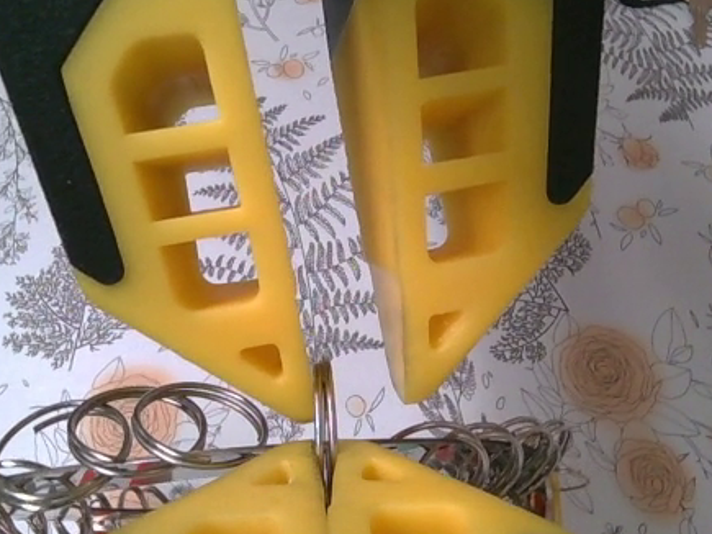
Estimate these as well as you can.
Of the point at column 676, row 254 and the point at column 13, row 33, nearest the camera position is the point at column 13, row 33.
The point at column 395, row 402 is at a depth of 262 millimetres.
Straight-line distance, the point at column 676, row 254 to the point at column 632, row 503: 113 millimetres.
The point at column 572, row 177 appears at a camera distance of 83 millimetres.
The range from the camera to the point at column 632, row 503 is 250 millimetres.
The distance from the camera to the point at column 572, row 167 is 83 millimetres.
